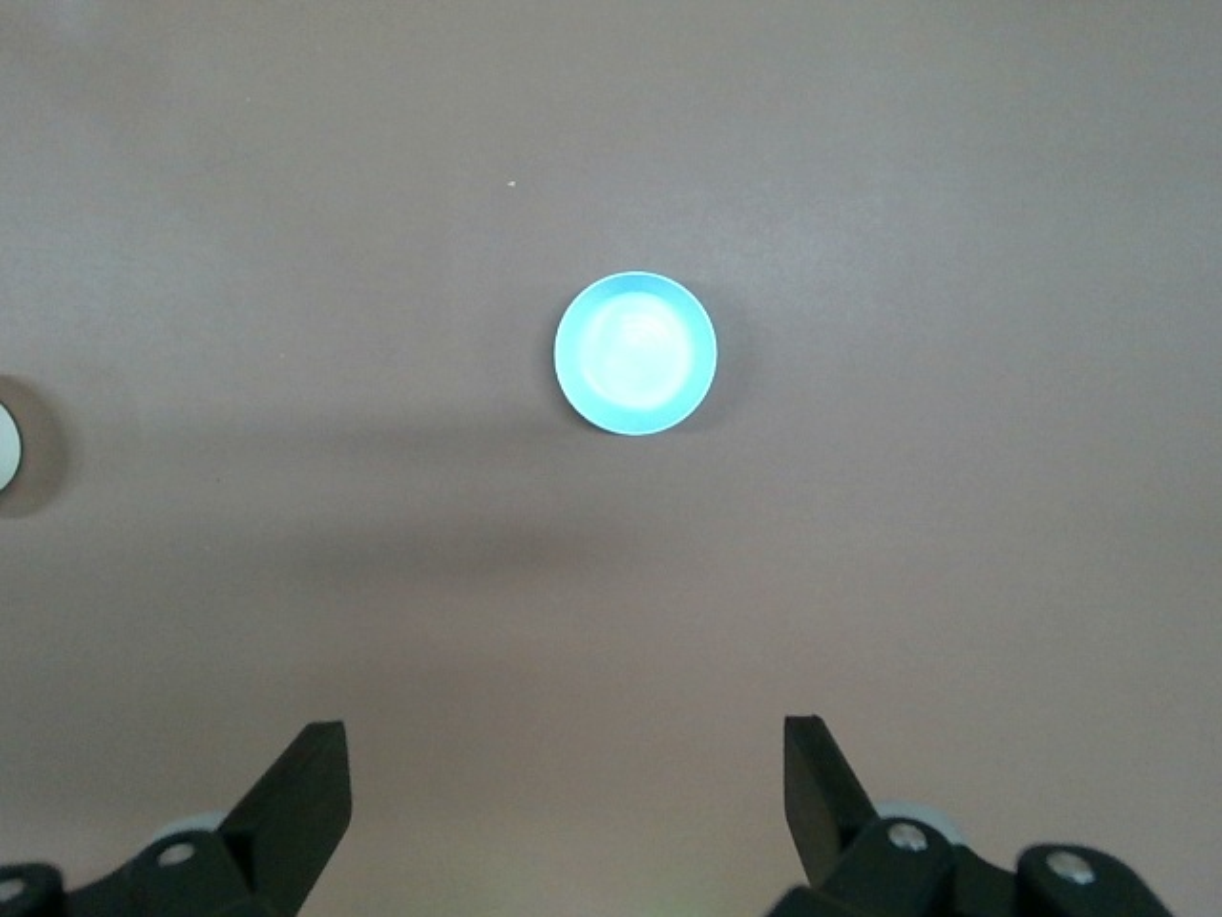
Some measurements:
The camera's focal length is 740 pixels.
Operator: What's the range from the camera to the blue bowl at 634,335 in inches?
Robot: 23.1 inches
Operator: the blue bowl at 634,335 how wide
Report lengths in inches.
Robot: 4.9 inches
